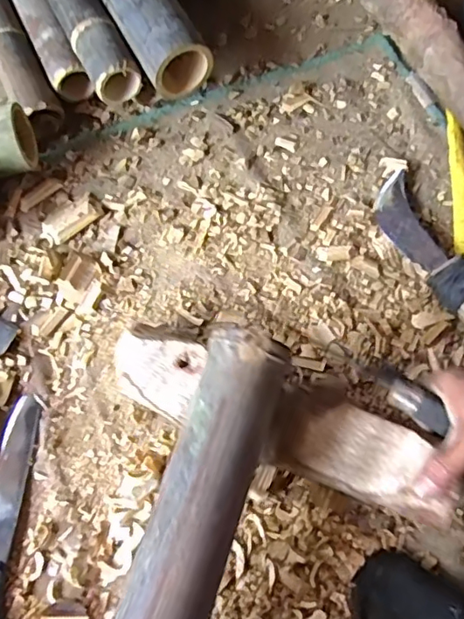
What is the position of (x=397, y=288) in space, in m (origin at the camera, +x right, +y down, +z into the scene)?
(0.184, -0.023, 0.617)

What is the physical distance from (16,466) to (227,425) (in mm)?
254

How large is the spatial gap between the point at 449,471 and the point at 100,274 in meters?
0.400

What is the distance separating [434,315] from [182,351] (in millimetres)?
278

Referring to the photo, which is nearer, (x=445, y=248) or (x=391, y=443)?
(x=391, y=443)

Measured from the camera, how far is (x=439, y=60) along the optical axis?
2.164 feet

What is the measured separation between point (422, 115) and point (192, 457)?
52.1 centimetres

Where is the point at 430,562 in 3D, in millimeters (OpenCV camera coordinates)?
(183, 233, 521)

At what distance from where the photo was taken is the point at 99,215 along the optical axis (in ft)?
2.114

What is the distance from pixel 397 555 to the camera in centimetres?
52.1

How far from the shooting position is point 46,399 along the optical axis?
0.578 metres

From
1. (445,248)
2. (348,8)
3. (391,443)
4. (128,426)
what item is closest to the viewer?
(391,443)

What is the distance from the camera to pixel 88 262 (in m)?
0.617

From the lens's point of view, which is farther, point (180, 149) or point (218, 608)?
point (180, 149)

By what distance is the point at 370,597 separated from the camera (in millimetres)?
504

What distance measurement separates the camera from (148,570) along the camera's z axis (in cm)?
41.0

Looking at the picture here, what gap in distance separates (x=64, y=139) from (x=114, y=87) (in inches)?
4.22

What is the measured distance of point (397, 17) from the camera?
27.01 inches

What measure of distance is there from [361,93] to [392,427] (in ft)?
1.434

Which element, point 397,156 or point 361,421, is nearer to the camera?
point 361,421

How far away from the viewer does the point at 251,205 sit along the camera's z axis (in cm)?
64.8

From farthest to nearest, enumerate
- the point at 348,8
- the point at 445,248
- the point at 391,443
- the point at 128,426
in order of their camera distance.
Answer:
1. the point at 348,8
2. the point at 445,248
3. the point at 128,426
4. the point at 391,443

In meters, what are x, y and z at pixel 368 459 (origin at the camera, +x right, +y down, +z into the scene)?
(0.119, 0.131, 0.491)
